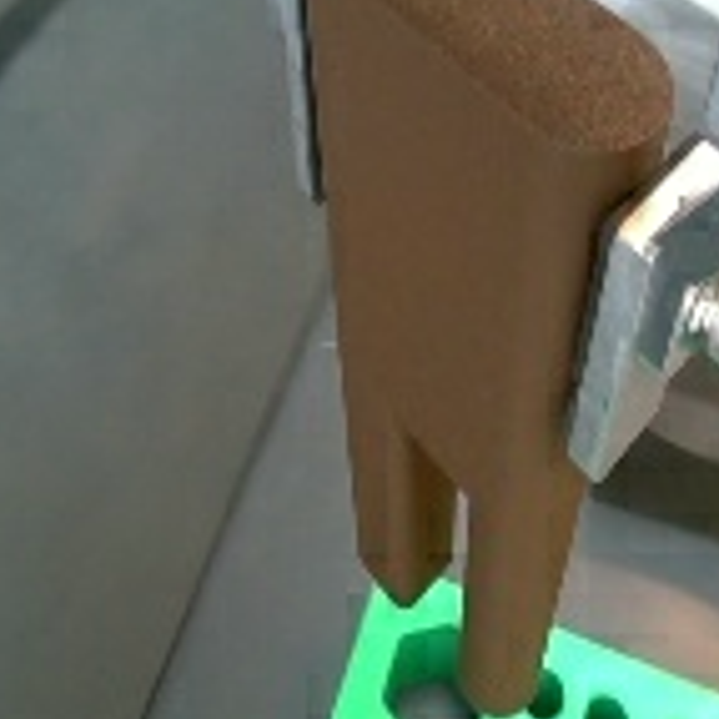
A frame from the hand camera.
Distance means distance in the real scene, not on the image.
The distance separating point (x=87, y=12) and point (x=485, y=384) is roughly 41.0 cm.
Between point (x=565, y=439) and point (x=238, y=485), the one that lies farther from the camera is point (x=238, y=485).
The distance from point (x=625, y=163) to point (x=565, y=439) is 4.9 cm.
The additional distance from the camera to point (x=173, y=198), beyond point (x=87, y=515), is 7.9 cm.
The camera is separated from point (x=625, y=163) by 10.6 cm.
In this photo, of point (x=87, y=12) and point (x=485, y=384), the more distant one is point (x=87, y=12).
